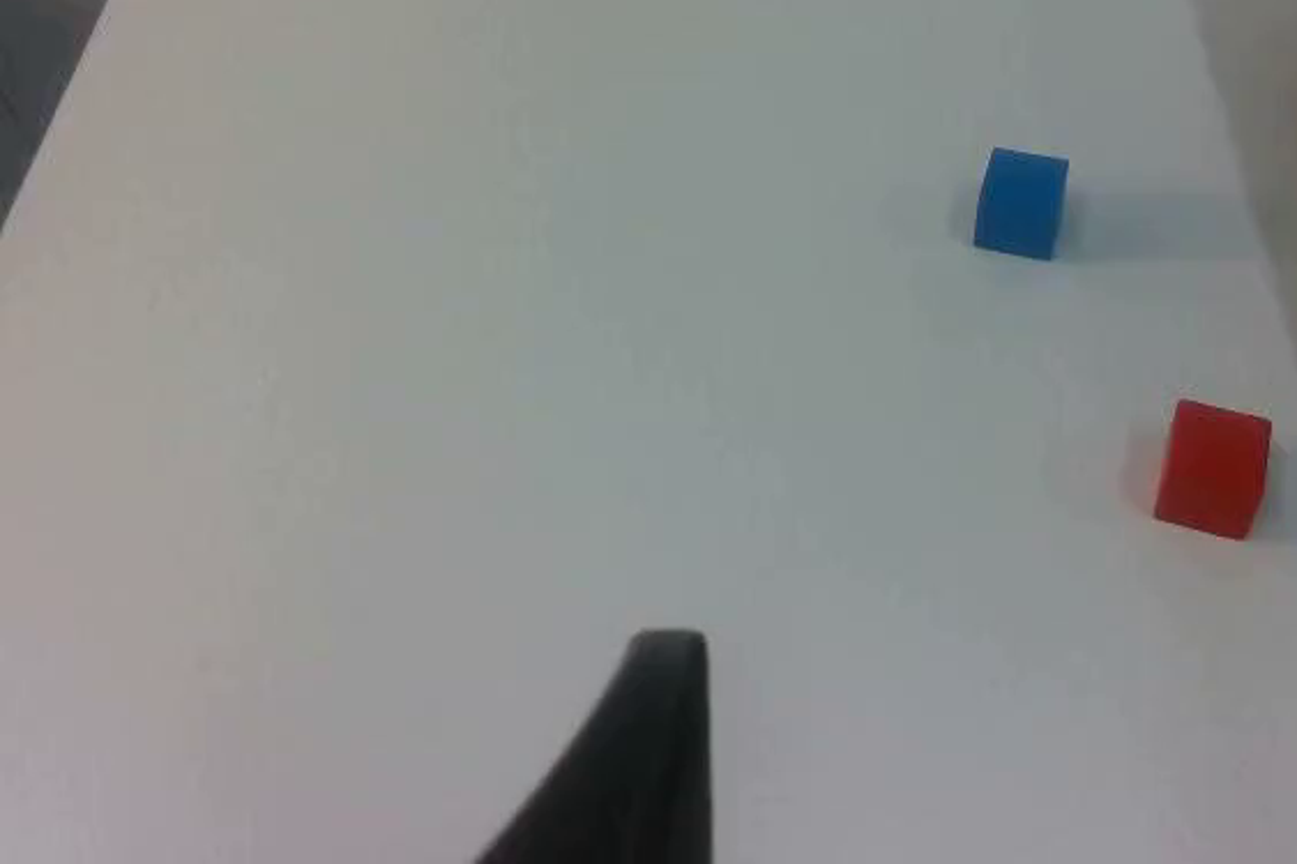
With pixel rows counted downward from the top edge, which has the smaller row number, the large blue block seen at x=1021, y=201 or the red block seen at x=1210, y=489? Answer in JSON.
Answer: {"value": "the large blue block"}
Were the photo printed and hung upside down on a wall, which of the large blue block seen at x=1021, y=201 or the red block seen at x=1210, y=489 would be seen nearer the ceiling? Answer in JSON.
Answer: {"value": "the red block"}
